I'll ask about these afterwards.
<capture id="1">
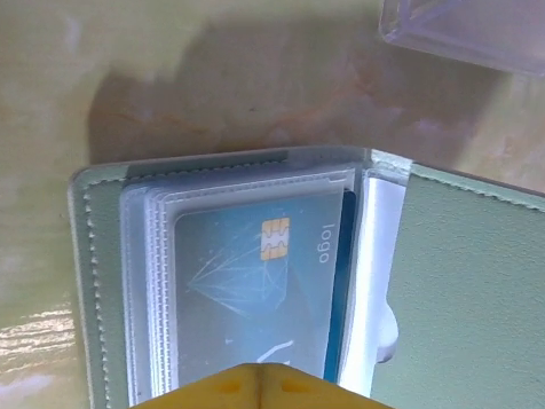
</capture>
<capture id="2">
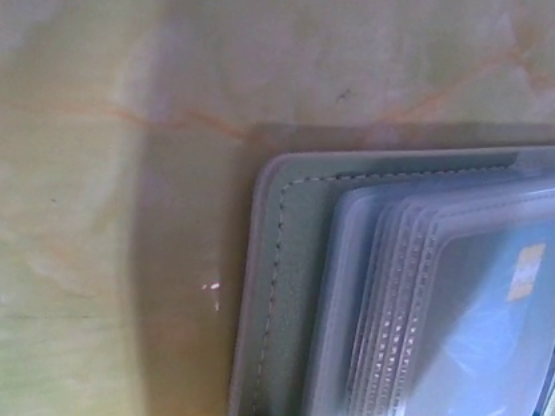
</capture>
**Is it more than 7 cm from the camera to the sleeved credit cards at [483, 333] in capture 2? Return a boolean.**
true

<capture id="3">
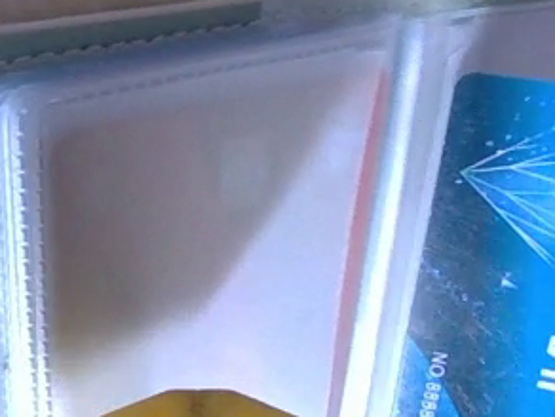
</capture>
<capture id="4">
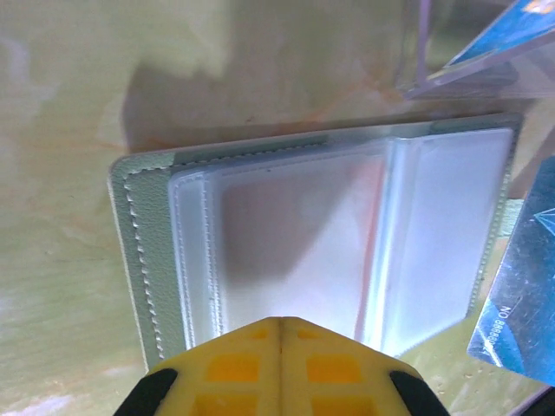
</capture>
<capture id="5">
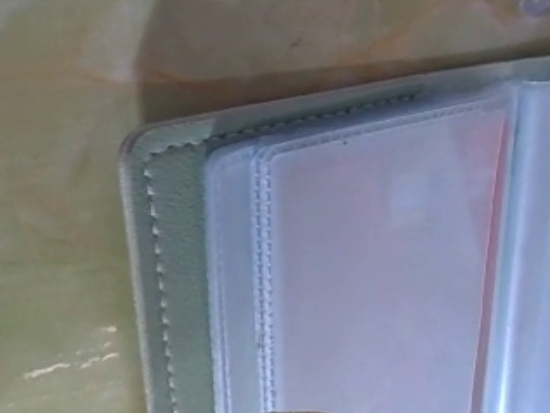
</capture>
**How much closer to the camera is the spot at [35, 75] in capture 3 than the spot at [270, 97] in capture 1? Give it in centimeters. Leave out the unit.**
4.9

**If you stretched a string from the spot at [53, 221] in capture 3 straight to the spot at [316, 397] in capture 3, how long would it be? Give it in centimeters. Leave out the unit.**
6.4

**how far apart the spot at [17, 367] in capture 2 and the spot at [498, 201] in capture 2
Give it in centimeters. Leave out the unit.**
7.8

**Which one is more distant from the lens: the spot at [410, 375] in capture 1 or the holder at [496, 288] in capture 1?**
spot at [410, 375] in capture 1

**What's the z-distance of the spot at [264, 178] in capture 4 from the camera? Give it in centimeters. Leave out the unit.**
9.0

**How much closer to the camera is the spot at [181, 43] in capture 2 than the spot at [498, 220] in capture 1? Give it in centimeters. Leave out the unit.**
3.1

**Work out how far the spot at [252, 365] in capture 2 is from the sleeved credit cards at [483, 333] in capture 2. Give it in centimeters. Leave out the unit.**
4.5

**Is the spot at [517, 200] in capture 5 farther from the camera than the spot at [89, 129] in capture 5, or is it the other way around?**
spot at [517, 200] in capture 5

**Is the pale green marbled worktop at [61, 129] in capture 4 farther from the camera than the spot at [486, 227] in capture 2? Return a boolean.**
false

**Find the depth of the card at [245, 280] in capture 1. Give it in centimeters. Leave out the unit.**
11.1

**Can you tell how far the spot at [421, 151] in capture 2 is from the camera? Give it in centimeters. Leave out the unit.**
9.4

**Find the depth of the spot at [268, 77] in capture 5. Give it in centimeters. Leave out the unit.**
11.0

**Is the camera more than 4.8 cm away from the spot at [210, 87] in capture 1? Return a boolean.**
true

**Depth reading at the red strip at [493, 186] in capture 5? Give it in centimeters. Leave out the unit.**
13.3

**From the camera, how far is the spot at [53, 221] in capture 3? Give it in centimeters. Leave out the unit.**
8.2

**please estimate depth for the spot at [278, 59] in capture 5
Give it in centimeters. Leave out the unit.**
11.0

